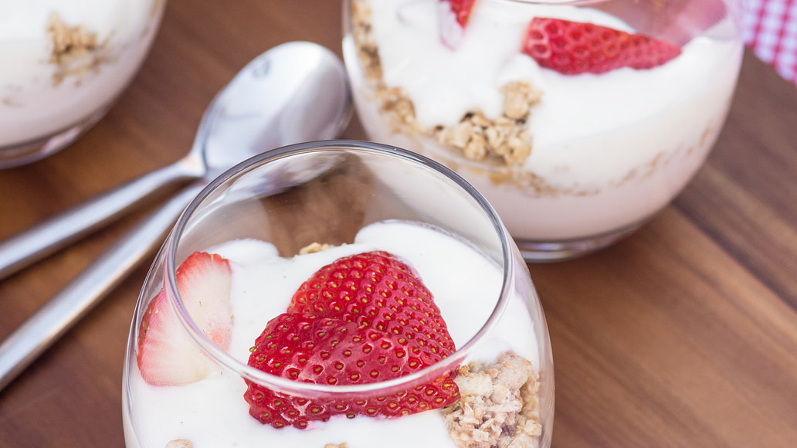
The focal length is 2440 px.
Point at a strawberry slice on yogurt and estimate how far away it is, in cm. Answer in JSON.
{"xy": [173, 336], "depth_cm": 45.1}
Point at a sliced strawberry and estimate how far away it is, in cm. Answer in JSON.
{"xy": [339, 368], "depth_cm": 44.5}
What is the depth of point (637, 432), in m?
0.529
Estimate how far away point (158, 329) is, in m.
0.456
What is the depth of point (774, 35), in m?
0.644
